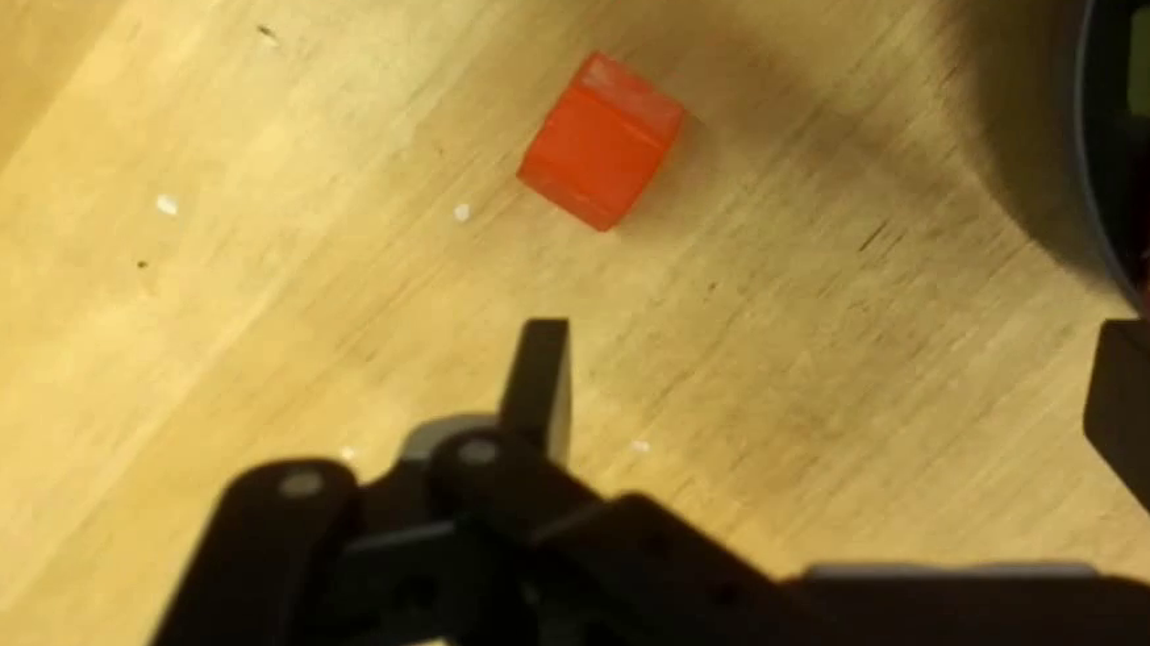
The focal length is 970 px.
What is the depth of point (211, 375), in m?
0.285
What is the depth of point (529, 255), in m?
0.276
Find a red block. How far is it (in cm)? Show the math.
Location: (595, 153)
Edges: (560, 205), (644, 81)
Span in pixels = √((644 − 560)² + (205 − 81)²) = 150 px
Actual span ≈ 3.7 cm
Distance = focal length × actual span ÷ span in pixels = 970 × 3.7 ÷ 150 = 23.9 cm
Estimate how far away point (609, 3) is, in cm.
25.7
